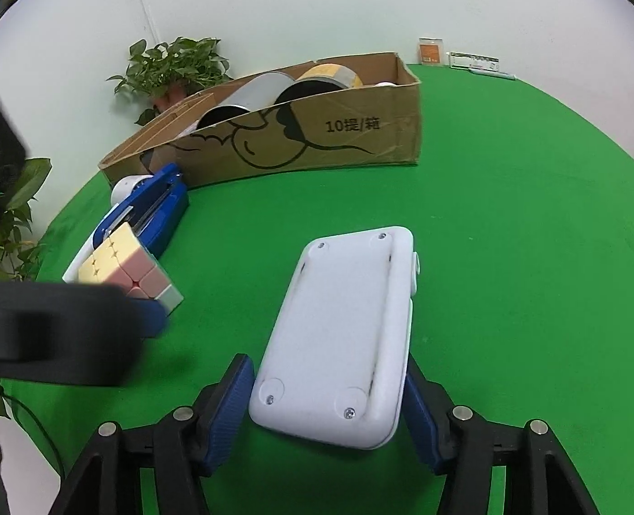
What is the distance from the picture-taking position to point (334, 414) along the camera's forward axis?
8.2cm

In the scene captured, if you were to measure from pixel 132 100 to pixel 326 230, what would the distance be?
3.742ft

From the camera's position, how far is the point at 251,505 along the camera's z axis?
0.266 ft

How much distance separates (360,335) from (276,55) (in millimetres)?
1118

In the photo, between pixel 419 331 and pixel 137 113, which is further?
pixel 137 113

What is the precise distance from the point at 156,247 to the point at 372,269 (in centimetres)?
18.3

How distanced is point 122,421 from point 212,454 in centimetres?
11.3

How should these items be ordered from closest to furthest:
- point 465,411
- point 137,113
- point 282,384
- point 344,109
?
point 465,411 → point 282,384 → point 344,109 → point 137,113

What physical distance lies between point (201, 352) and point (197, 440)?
85 mm

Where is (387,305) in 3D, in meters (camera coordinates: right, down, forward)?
(0.027, 0.018, 0.103)

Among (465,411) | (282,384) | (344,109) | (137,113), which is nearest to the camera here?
(465,411)

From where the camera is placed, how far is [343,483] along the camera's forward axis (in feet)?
0.273

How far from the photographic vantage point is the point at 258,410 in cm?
9.4

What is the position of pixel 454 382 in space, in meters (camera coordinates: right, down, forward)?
(0.059, 0.052, 0.101)

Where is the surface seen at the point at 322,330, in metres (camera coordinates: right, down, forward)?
(0.002, 0.029, 0.107)

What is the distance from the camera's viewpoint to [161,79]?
2.525 ft

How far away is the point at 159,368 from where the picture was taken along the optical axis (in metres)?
0.139

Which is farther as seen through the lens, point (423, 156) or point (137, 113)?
point (137, 113)

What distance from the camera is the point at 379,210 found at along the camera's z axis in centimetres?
18.6

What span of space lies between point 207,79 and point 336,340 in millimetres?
1138

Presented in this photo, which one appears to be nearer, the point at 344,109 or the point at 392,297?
the point at 392,297

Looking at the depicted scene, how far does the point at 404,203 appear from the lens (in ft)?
0.609

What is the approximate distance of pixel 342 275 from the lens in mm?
124
